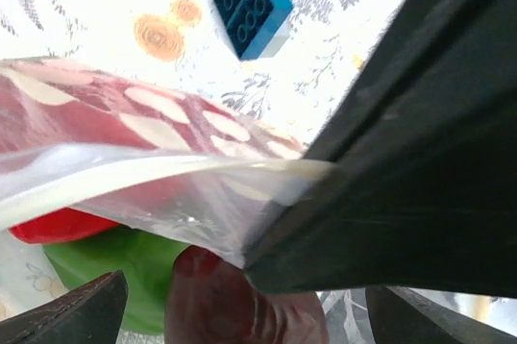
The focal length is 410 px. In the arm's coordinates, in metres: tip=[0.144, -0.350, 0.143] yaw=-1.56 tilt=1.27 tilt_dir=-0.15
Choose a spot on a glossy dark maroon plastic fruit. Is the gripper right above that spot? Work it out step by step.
Glossy dark maroon plastic fruit: pixel (246, 337)
Where the gripper would land: (243, 284)
Offset right in the image ≈ -0.002 m
Offset up in the image ≈ -0.020 m
Image right, in the arm's axes = (cos(yaw), sin(yaw)) = (cos(-1.56), sin(-1.56)) = (0.011, -1.000)
Image up, in the arm's axes = (-sin(yaw), cos(yaw)) = (1.000, 0.011)
Move = offset right × image right + offset up × image up = -0.002 × (0.011, -1.000) + (-0.020) × (1.000, 0.011) = (-0.020, 0.002) m
Target = tip + move = (0.144, -0.350) + (-0.020, 0.002) = (0.124, -0.348) m
Distance to move = √((-0.020)² + 0.002²) = 0.02010 m
Lined up (within 0.02 m)? 0.02010 ≥ 0.02, so no
